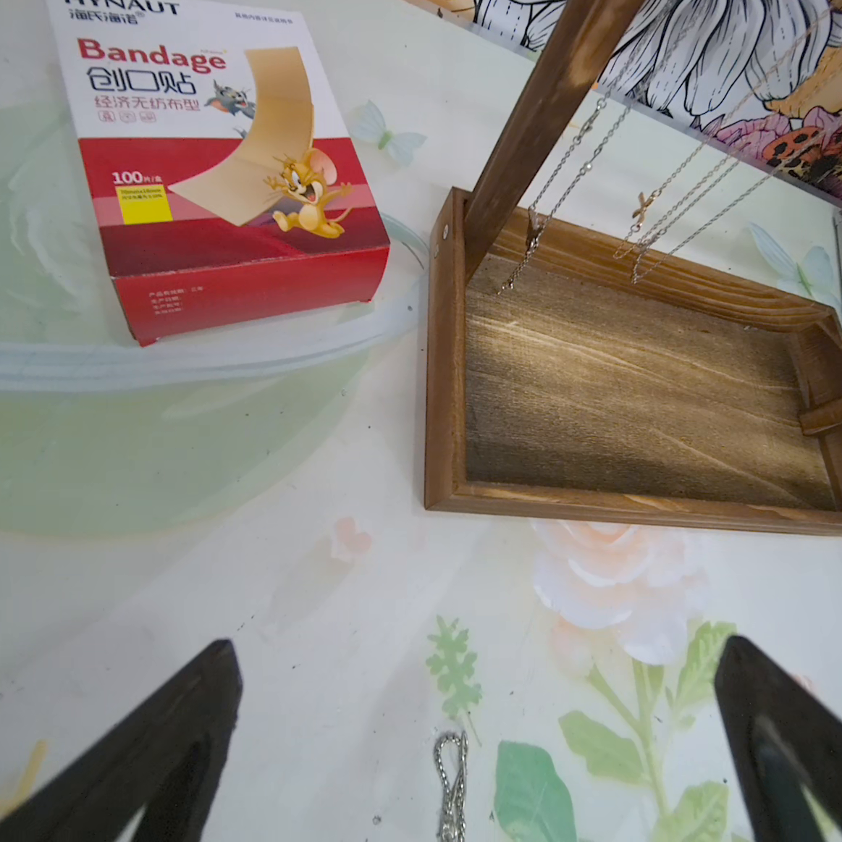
Prompt: How far apart are the jaw tips and the jewelry display stand @ [670, 400] in cm?
Response: About 24.7 centimetres straight-line.

